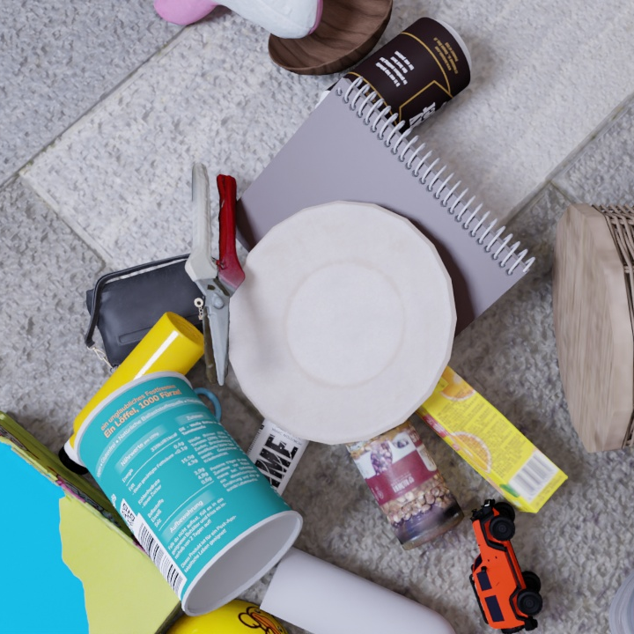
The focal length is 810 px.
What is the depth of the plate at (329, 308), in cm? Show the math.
Edges: (343, 202), (343, 444)
Actual size ≈ 19.0 cm
Size in pixels = 444 - 202 = 242 px
Depth = focal length × actual size / size in pixels = 810 × 19.0 / 242 = 63.6 cm
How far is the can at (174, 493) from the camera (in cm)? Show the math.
Edges: (106, 398), (256, 582)
Actual size ≈ 17.2 cm
Size in pixels = √((256 - 106)² + (582 - 398)²) = 237 px
Depth = focal length × actual size / size in pixels = 810 × 17.2 / 237 = 58.8 cm
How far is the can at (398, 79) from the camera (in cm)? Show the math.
Edges: (342, 79), (471, 61)
Actual size ≈ 11.3 cm
Size in pixels = √((471 - 342)² + (79 - 61)²) = 130 px
Depth = focal length × actual size / size in pixels = 810 × 11.3 / 130 = 70.4 cm
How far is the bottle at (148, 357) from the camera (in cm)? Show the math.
Edges: (192, 324), (73, 462)
Actual size ≈ 14.2 cm
Size in pixels = √((192 - 73)² + (462 - 324)²) = 182 px
Depth = focal length × actual size / size in pixels = 810 × 14.2 / 182 = 63.2 cm
